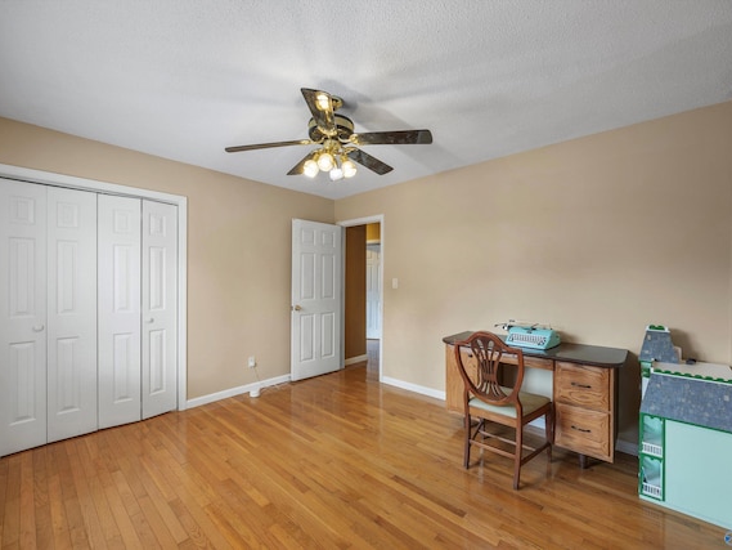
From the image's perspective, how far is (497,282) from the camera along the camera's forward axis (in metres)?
3.17

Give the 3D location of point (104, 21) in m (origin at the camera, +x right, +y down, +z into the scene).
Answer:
(-1.20, -1.16, 1.51)

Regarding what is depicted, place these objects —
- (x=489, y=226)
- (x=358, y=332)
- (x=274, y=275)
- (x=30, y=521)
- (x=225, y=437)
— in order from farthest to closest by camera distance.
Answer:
(x=358, y=332) → (x=274, y=275) → (x=489, y=226) → (x=225, y=437) → (x=30, y=521)

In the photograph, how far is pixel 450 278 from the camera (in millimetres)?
3527

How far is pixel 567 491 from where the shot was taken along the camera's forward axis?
2058 millimetres

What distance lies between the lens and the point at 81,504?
1921 millimetres

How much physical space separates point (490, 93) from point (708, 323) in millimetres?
2118

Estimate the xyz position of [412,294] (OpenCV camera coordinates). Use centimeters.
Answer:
(54, 23, 387)

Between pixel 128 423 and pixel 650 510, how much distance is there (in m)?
3.91

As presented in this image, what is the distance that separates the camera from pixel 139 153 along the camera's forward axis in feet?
9.86

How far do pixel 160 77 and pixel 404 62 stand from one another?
4.66 feet

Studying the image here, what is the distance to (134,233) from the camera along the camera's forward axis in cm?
299

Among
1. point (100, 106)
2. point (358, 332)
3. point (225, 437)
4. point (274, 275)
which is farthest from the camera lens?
point (358, 332)

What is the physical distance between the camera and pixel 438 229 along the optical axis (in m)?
3.65

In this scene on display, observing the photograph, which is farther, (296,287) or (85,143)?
(296,287)

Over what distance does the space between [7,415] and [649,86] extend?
16.1 ft

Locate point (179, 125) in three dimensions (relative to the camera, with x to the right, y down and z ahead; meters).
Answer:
(-1.42, -1.14, 2.51)

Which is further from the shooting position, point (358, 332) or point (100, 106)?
point (358, 332)

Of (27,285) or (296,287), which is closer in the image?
(27,285)

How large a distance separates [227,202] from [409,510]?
328 centimetres

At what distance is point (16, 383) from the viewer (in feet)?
8.02

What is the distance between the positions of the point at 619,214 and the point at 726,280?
75cm

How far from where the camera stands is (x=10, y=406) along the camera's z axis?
242 cm
